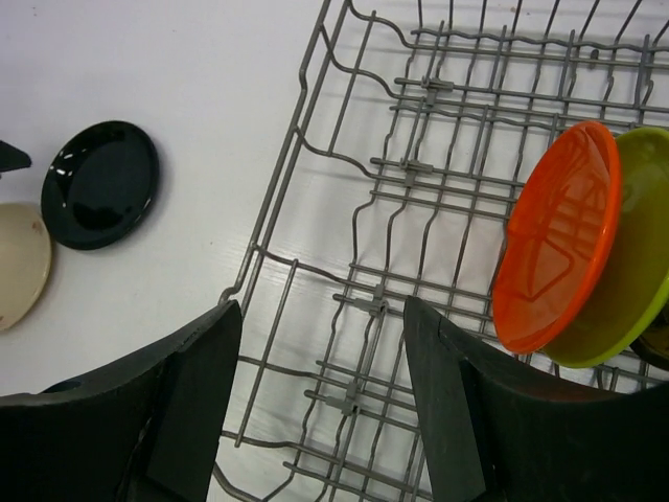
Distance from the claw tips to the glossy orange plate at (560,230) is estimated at sixteen centimetres.
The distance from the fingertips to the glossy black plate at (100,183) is forty-one centimetres.
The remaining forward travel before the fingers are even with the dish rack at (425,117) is twenty-six centimetres.
